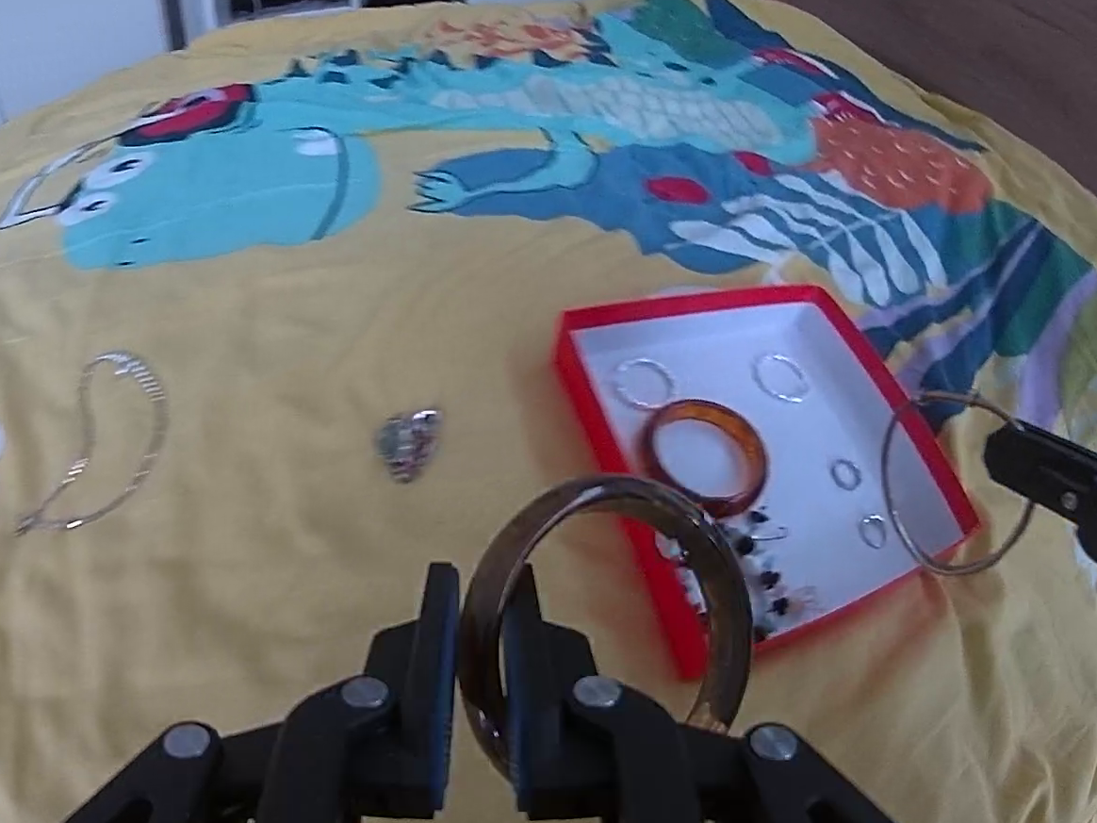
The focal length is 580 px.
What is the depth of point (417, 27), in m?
0.848
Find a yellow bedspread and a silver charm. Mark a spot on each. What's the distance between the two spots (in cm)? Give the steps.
Yellow bedspread: pixel (366, 234), depth ≈ 41.9 cm
Silver charm: pixel (407, 437), depth ≈ 30.9 cm
Difference in the image plane ≈ 16.1 cm
Depth difference = 41.9 - 30.9 = 11.0 cm
Total distance = √(difference in the image plane² + depth difference²) = √(16.1² + 11.0²) = 19.5 cm
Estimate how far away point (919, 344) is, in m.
0.354
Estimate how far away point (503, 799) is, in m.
0.197
